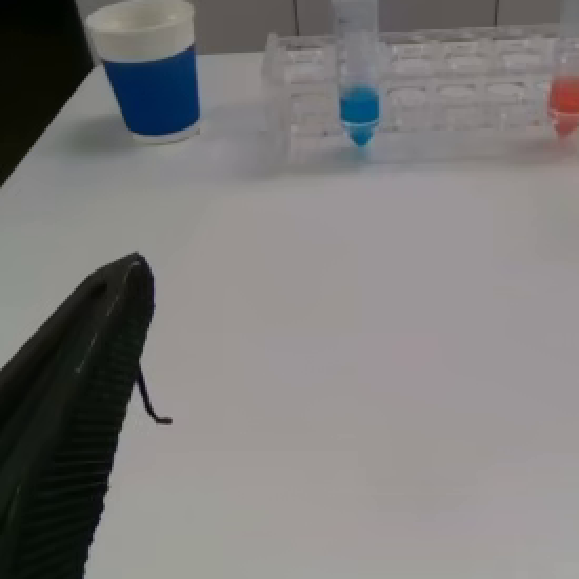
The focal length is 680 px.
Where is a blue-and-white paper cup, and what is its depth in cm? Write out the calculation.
Position in the image: (140, 30)
Edges: (138, 1), (147, 141)
Size in pixels = √((147 − 138)² + (141 − 1)²) = 140 px
Actual size ≈ 10.5 cm
Depth = focal length × actual size / size in pixels = 680 × 10.5 / 140 = 51.0 cm
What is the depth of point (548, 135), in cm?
48.6
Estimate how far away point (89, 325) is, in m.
0.10
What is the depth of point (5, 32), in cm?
312.4
